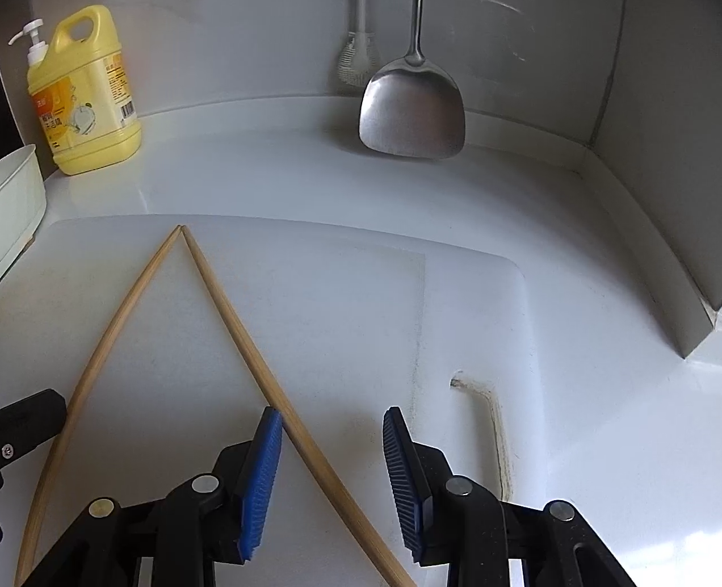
**Camera-to-spot at pixel [315, 372] range? Answer in cm.**
Approx. 14.0cm

**Depth to the spot at pixel [483, 132], please. Answer in cm.**
Approx. 34.7cm

**Find the depth of the spot at pixel [162, 508]. Answer in cm.**
Approx. 5.6cm

**Distance of the spot at pixel [281, 279] from camera < 9cm?**
No

